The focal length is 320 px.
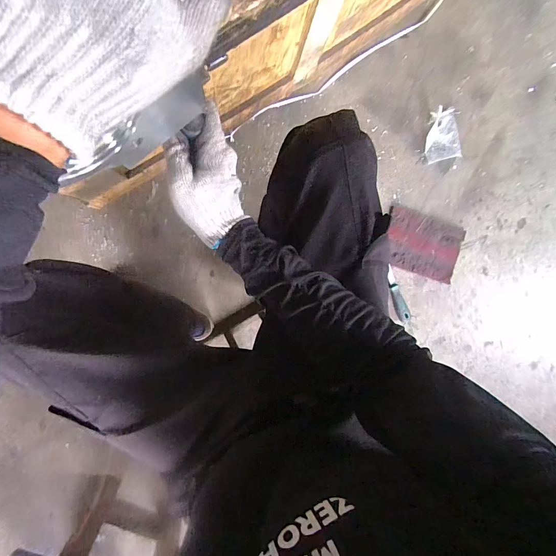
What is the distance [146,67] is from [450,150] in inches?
35.18

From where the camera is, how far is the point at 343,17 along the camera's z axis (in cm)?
60.2

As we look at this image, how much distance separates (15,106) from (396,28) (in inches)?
37.46

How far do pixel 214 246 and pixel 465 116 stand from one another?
0.833 m

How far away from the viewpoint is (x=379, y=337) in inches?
12.64

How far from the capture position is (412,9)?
76.7 centimetres

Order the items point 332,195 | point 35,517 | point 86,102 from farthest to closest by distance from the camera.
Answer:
point 35,517
point 332,195
point 86,102

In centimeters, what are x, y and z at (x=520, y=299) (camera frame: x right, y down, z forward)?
(63.5, 5.5, 85.6)

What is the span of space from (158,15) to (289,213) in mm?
282

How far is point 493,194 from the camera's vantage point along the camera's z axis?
0.850 meters

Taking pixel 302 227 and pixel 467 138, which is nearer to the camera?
pixel 302 227

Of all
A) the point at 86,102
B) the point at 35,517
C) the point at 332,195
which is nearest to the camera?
the point at 86,102

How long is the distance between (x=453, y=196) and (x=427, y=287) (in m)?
0.249

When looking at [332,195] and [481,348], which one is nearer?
[332,195]

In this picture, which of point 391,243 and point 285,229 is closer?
point 285,229

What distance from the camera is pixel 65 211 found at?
28.69 inches

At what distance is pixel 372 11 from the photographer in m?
0.678

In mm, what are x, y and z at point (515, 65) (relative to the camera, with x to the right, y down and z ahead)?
(618, -556, 845)

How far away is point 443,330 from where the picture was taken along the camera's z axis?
0.859 meters

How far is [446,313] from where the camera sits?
861mm

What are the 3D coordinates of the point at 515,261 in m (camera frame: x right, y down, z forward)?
(0.626, -0.045, 0.862)

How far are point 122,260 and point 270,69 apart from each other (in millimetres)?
526

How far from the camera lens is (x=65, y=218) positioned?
0.730m
